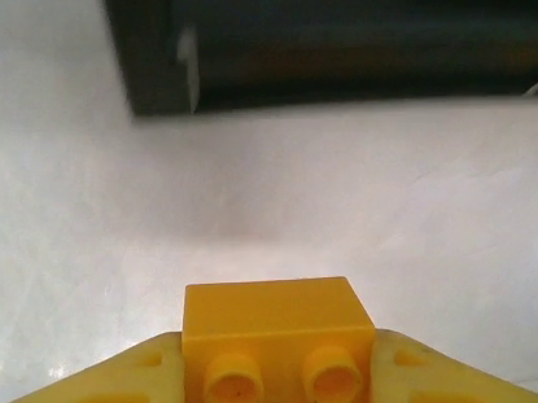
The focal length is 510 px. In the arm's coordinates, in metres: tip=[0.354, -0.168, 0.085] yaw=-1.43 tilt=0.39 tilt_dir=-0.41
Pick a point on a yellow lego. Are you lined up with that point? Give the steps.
Yellow lego: at (275, 314)
Going straight down, the gripper lands at: (278, 365)
Offset right in the image ~ -0.002 m
Offset up in the image ~ 0.012 m
Image right, in the arm's axes = (cos(yaw), sin(yaw)) = (cos(-1.43), sin(-1.43)) = (0.140, -0.990)
Image up, in the arm's axes = (-sin(yaw), cos(yaw)) = (0.990, 0.140)
Move = offset right * image right + offset up * image up = -0.002 * (0.140, -0.990) + 0.012 * (0.990, 0.140) = (0.012, 0.004) m
Target = tip + move = (0.354, -0.168) + (0.012, 0.004) = (0.366, -0.164) m
Distance to move = sqrt(0.012**2 + 0.004**2) = 0.013 m
Lined up (within 0.02 m)? 0.013 < 0.02, so yes
